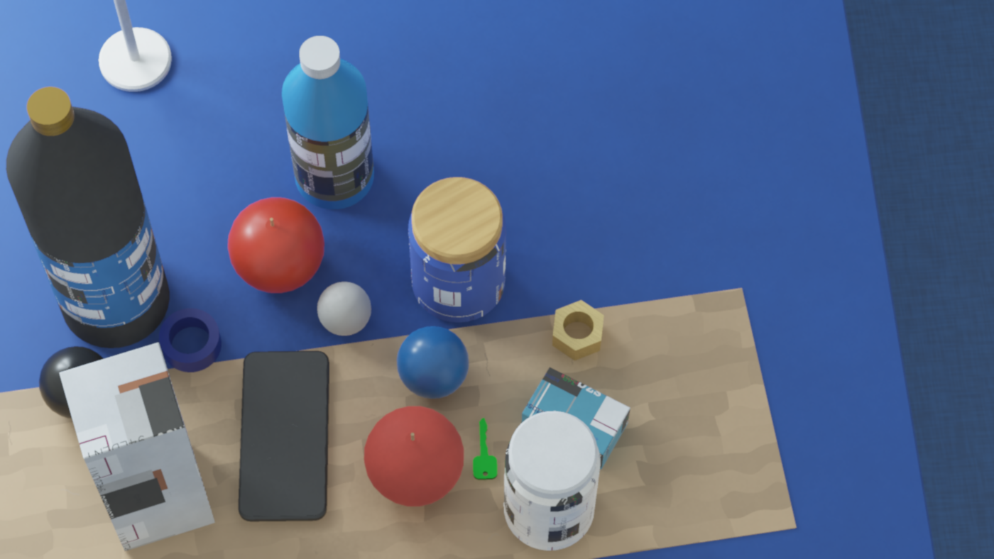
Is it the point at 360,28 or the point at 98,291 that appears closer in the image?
the point at 98,291

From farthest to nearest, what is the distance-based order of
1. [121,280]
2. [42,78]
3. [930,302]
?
[930,302], [42,78], [121,280]

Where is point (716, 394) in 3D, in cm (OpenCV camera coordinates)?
(17.4, 9.1, 179.1)

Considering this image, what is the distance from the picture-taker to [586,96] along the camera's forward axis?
1.91 meters

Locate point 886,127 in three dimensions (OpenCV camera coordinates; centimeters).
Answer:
(46.1, -18.0, 267.7)

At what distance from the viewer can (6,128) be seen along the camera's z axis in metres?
1.89

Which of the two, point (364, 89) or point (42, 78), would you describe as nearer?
point (364, 89)

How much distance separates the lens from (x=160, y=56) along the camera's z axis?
1.92 metres

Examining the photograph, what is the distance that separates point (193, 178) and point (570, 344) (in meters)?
0.35

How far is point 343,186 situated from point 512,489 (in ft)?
1.04

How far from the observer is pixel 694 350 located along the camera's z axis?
1.81 meters

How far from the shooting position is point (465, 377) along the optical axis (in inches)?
69.54

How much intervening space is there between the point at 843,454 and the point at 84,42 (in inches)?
28.66

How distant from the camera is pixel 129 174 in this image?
1.62 meters

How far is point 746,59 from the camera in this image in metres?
1.93

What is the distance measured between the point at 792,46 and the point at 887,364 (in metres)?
0.30

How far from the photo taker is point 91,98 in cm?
190.6

